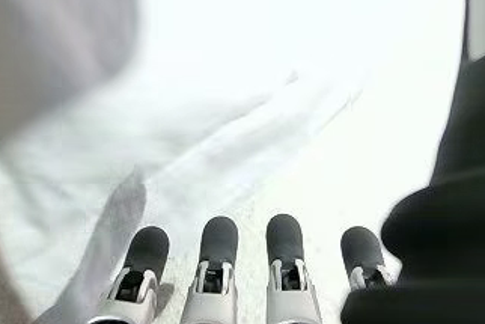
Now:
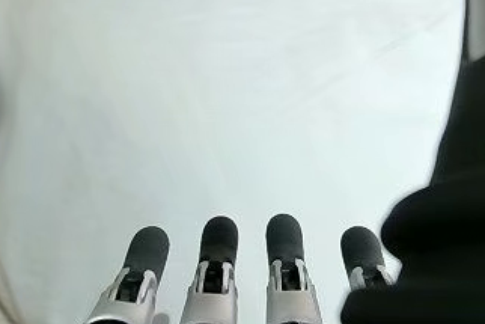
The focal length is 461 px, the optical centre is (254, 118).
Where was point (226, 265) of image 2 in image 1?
on the gripper
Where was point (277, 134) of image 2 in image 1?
out of view
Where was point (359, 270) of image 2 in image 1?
on the gripper
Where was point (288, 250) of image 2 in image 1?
on the gripper
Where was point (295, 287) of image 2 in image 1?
on the gripper
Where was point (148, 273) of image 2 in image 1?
on the gripper
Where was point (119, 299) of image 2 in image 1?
on the gripper
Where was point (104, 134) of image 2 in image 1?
out of view
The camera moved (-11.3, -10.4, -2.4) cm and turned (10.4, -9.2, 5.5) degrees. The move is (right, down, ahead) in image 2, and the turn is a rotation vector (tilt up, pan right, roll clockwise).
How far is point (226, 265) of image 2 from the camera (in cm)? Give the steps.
In image 1: it moves with the camera, so can't triangulate
Estimated depth ≈ 13.4 cm
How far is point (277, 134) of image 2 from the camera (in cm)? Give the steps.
In image 1: out of view, so can't triangulate
Estimated depth ≈ 33.2 cm
